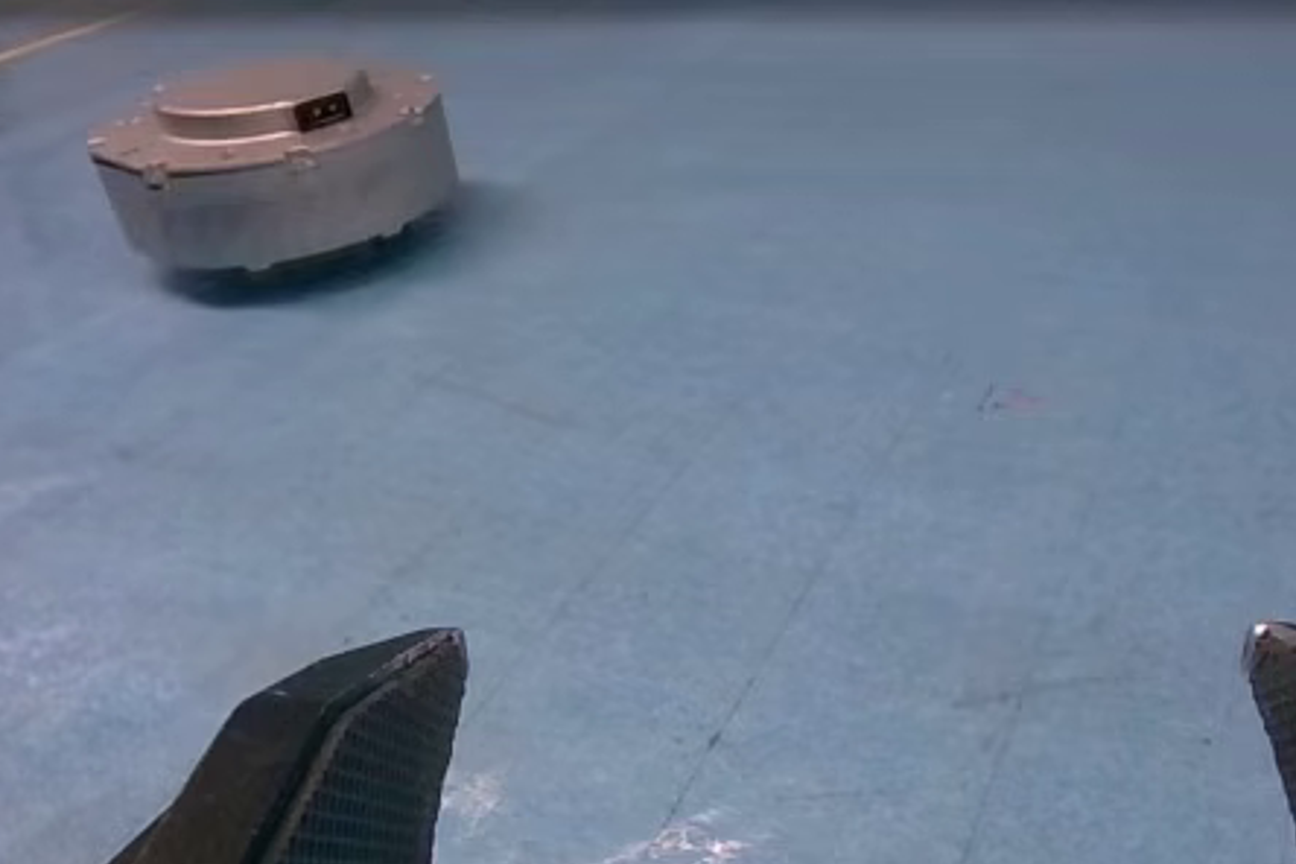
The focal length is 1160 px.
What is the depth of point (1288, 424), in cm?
21.8
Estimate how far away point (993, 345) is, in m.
0.250
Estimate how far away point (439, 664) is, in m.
0.096
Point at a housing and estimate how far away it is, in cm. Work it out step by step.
Position in the image: (275, 162)
Edges: (112, 202), (443, 119)
Size in pixels = √((443 − 112)² + (202 − 119)²) = 341 px
Physical size ≈ 9.0 cm
Distance = focal length × physical size / size in pixels = 1160 × 9.0 / 341 = 30.6 cm
